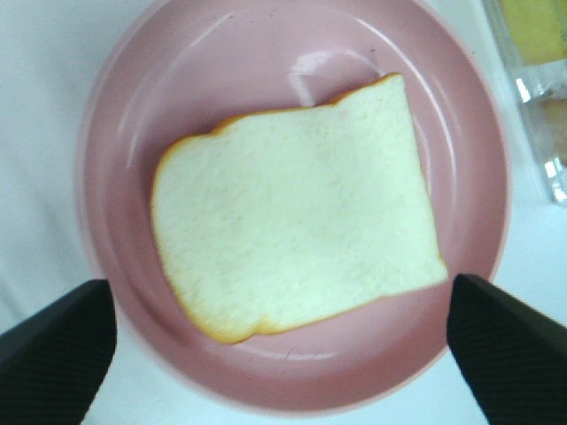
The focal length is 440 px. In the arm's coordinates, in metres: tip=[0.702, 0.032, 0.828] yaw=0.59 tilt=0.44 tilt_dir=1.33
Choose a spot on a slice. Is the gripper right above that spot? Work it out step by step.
Slice: pixel (292, 216)
Spot straight below the gripper: (222, 255)
Error right in the picture ≈ 0.031 m
Error up in the picture ≈ 0.016 m
Picture right, in the arm's axes = (cos(yaw), sin(yaw)) = (cos(0.59), sin(0.59)) = (0.831, 0.556)
Picture up, in the arm's axes = (-sin(yaw), cos(yaw)) = (-0.556, 0.831)
Move = error right * picture right + error up * picture up = 0.031 * (0.831, 0.556) + 0.016 * (-0.556, 0.831) = (0.017, 0.031) m
New position = tip + move = (0.702, 0.032) + (0.017, 0.031) = (0.719, 0.063) m
Length of the move = sqrt(0.017^2 + 0.031^2) = 0.035 m
Lined up (within 0.02 m)? 0.035 >= 0.02, so no
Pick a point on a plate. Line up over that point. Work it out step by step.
Plate: pixel (196, 64)
Spot straight below the gripper: (222, 255)
Error right in the picture ≈ -0.009 m
Error up in the picture ≈ 0.084 m
Picture right, in the arm's axes = (cos(yaw), sin(yaw)) = (cos(0.59), sin(0.59)) = (0.831, 0.556)
Picture up, in the arm's axes = (-sin(yaw), cos(yaw)) = (-0.556, 0.831)
Move = error right * picture right + error up * picture up = -0.009 * (0.831, 0.556) + 0.084 * (-0.556, 0.831) = (-0.054, 0.065) m
New position = tip + move = (0.702, 0.032) + (-0.054, 0.065) = (0.648, 0.097) m
Length of the move = sqrt((-0.054)^2 + 0.065^2) = 0.085 m
Lined up already (within 0.02 m)? 0.085 >= 0.02, so no
